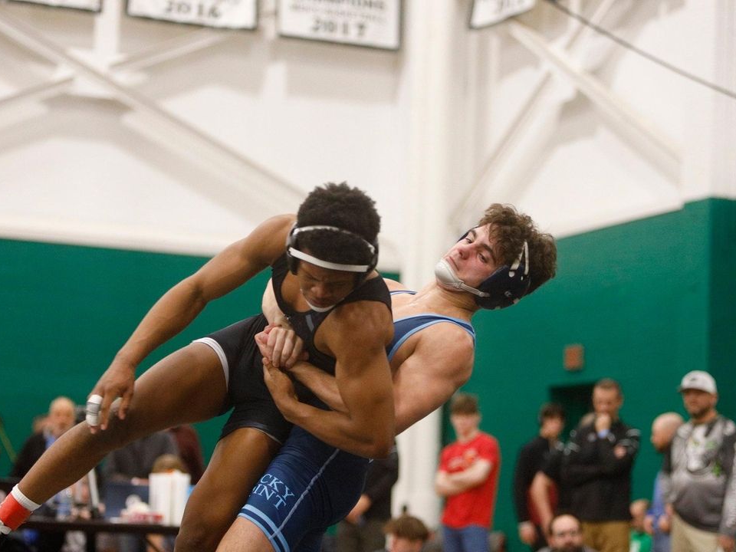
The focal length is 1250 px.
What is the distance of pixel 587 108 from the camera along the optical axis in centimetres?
1194

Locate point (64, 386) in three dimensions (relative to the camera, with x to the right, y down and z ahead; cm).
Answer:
(-288, 105, 1186)

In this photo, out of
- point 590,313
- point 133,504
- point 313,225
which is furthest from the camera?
point 590,313

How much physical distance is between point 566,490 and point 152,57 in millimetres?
6357

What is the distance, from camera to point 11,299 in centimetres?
1175

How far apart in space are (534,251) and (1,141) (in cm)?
888

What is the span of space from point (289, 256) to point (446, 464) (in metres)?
5.60

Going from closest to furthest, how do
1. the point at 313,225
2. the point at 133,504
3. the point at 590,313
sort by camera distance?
the point at 313,225
the point at 133,504
the point at 590,313

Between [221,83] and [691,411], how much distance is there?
6731mm

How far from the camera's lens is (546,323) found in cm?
1207

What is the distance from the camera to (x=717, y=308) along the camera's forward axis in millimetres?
9832

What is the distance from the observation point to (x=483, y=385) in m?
13.0

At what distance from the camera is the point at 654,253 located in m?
10.7

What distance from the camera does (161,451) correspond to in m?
8.78

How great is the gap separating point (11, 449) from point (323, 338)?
847 centimetres

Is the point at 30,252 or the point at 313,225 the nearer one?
the point at 313,225

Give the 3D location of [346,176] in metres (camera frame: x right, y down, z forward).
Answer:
(-0.22, -1.05, 13.21)

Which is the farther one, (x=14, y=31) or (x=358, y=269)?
(x=14, y=31)

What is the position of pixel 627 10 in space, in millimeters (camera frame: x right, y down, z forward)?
(2359, -2416, 11420)

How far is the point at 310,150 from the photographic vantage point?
520 inches

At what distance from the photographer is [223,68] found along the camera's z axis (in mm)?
12940

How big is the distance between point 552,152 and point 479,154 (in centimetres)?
120
